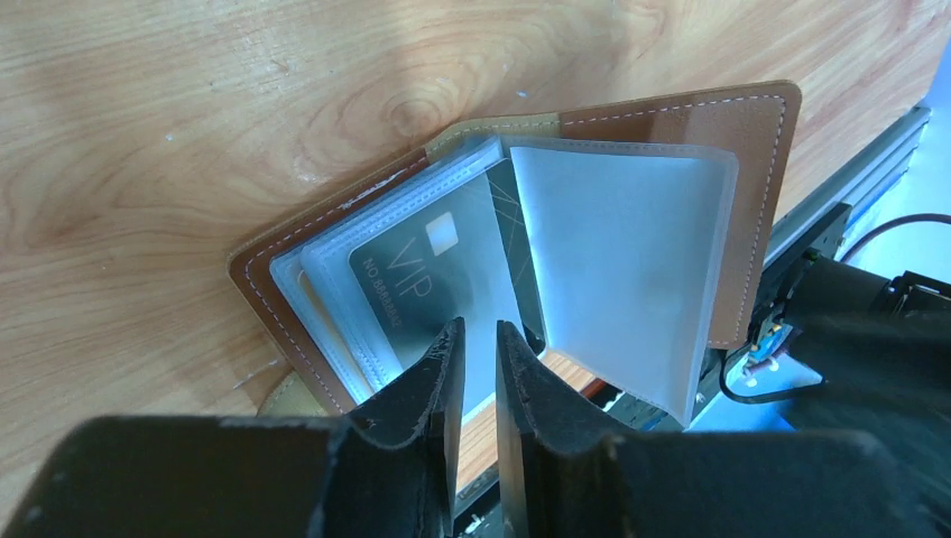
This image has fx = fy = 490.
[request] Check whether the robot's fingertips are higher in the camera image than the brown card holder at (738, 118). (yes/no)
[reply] No.
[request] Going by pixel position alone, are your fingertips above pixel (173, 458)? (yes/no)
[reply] Yes.
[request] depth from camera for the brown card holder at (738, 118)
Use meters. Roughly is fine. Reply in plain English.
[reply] About 0.11 m.
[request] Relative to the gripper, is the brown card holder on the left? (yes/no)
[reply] No
